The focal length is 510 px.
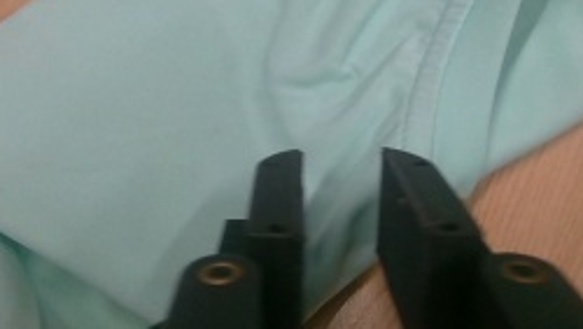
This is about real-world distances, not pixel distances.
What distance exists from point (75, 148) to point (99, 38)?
4.4 cm

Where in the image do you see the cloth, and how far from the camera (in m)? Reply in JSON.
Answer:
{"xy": [204, 82], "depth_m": 0.143}

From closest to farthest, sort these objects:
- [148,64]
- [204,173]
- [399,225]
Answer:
1. [399,225]
2. [204,173]
3. [148,64]

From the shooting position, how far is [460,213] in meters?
0.079

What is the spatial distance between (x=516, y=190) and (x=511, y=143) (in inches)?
0.56

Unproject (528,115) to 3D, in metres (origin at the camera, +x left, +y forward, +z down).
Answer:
(-0.061, 0.130, -0.013)

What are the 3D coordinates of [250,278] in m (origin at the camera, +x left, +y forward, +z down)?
(0.006, 0.070, 0.016)

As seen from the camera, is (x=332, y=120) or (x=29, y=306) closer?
(x=29, y=306)

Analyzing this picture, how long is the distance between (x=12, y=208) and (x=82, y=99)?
3.9 centimetres

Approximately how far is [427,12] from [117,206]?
106 mm

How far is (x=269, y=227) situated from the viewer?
79mm

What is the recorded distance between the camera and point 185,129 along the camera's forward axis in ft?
0.435

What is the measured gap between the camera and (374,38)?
15.1 centimetres

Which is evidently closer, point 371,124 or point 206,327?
point 206,327

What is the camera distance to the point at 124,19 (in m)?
0.159

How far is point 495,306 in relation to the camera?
0.209 ft

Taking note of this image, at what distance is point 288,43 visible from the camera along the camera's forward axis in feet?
0.490

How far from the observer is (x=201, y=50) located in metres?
0.151
